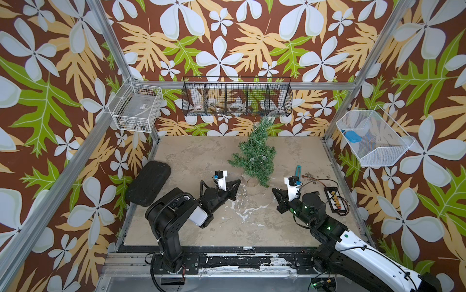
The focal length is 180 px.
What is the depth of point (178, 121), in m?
1.175
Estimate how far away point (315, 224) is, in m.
0.588
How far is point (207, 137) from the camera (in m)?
1.260
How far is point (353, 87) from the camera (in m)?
0.959
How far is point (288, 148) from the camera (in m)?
1.181
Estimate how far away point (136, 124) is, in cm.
80.3
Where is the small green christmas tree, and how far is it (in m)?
(255, 159), 0.784 m
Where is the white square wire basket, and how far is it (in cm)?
(137, 107), 87.5 cm
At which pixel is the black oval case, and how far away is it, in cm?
(145, 188), 91.1 cm
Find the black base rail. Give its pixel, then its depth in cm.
(287, 259), 77.2 cm
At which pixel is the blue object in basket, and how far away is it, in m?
(352, 135), 0.881 m
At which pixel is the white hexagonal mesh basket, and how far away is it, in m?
(382, 141), 0.800 m
